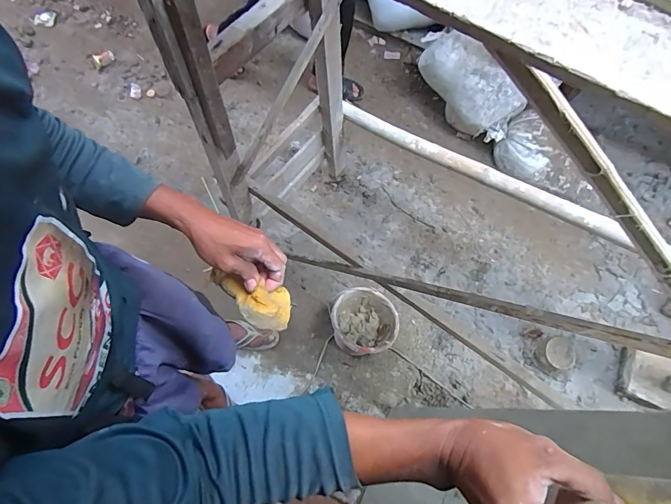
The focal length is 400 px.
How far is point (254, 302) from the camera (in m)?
0.530
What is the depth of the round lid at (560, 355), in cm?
151.5
